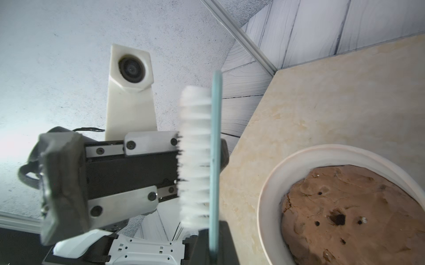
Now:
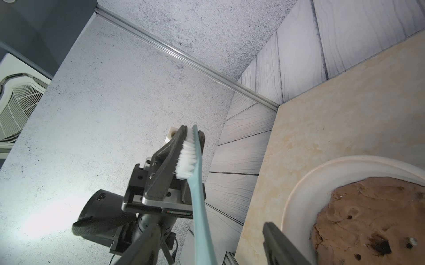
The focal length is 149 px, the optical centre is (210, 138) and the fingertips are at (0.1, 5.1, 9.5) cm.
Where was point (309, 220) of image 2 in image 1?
[284, 189]
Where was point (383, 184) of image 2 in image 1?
[357, 173]
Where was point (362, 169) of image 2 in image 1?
[346, 157]
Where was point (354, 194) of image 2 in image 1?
[330, 176]
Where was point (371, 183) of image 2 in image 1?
[348, 170]
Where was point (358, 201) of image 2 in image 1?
[331, 182]
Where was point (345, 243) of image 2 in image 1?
[310, 212]
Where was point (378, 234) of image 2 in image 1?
[339, 210]
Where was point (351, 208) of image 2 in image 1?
[324, 186]
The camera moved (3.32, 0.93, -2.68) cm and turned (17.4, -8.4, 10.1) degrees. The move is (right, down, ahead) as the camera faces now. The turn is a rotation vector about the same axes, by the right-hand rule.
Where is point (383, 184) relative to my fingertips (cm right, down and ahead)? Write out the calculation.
In image 1: (357, 173)
Lens distortion: small
Without the rotation = (357, 173) rotated by (-17.4, 8.4, -10.1) degrees = (440, 200)
Parallax in x = 440 - 383 = 57 px
Pixels from centre = 440 - 210 = 230 px
Depth = (focal length × move right - pixels from centre × move ahead) / parallax = (149 × 3.32 - 230 × (-2.68)) / 57 = (494.68 - (-616.4)) / 57 = 1111.08 / 57 = 19.5 cm
Right of the camera ≈ 22.7 cm
Down from the camera ≈ 5.6 cm
From the fingertips = (right, down, depth) - fingertips = (22.7, 5.6, 19.5) - (0.1, 5.1, 9.5) = (22.6, 0.5, 10.0) cm
If I closed now, would that point be between the fingertips? no
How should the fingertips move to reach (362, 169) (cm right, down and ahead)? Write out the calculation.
In image 1: (346, 157)
Lens distortion: small
Without the rotation = (346, 157) rotated by (-17.4, 8.4, -10.1) degrees = (411, 180)
Parallax in x = 411 - 362 = 49 px
Pixels from centre = 411 - 210 = 201 px
Depth = (focal length × move right - pixels from centre × move ahead) / parallax = (149 × 3.32 - 201 × (-2.68)) / 49 = (494.68 - (-538.68)) / 49 = 1033.36 / 49 = 21.1 cm
Right of the camera ≈ 21.7 cm
Down from the camera ≈ 4.0 cm
From the fingertips = (right, down, depth) - fingertips = (21.7, 4.0, 21.1) - (0.1, 5.1, 9.5) = (21.6, -1.1, 11.6) cm
If I closed now, would that point be between the fingertips? no
